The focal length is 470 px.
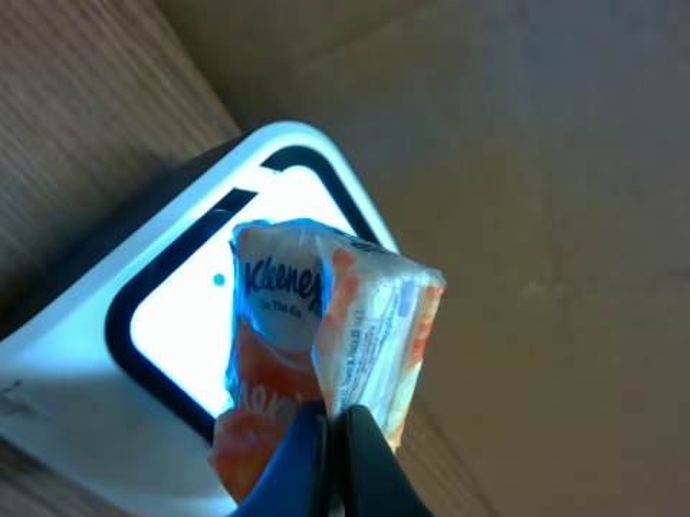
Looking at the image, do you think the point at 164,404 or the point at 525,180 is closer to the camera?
the point at 164,404

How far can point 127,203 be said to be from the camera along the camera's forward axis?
0.612ft

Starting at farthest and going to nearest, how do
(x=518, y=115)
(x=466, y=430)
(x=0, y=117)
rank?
(x=466, y=430)
(x=518, y=115)
(x=0, y=117)

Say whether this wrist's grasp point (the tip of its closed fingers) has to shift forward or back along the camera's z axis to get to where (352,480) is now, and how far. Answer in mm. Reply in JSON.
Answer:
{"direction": "back", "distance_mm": 31}

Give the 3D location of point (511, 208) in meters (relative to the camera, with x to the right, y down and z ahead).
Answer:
(0.077, -0.023, 0.217)

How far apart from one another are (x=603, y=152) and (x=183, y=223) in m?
0.16

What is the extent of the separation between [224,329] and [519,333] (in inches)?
7.60

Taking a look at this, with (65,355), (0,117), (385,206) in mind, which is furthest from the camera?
(385,206)

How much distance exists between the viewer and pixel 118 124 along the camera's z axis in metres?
0.19

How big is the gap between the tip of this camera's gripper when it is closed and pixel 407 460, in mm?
246

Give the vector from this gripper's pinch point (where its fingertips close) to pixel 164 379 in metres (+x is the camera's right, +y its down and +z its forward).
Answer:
(-0.046, -0.002, 0.027)

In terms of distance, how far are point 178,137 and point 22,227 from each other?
0.250ft

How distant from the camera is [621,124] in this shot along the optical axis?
0.569 ft

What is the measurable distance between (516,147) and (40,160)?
0.18 metres

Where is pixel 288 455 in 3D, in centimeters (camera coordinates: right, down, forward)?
(-0.8, 3.0, 7.0)

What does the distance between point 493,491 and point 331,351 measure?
15.05 inches

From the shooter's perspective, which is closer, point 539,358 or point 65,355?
point 65,355

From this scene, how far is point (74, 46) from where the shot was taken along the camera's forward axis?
0.18 metres

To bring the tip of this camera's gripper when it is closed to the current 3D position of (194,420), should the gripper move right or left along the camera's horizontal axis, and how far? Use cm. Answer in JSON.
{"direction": "left", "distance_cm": 4.0}

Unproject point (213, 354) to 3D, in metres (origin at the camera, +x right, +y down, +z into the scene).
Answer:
(-0.037, 0.027, 0.131)

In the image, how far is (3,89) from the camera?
158mm

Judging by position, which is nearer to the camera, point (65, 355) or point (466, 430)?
point (65, 355)

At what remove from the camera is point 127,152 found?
0.621 ft

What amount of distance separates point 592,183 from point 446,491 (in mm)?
258

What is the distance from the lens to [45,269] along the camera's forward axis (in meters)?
0.16

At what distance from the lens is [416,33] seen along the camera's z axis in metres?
0.18

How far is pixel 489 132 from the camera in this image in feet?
0.65
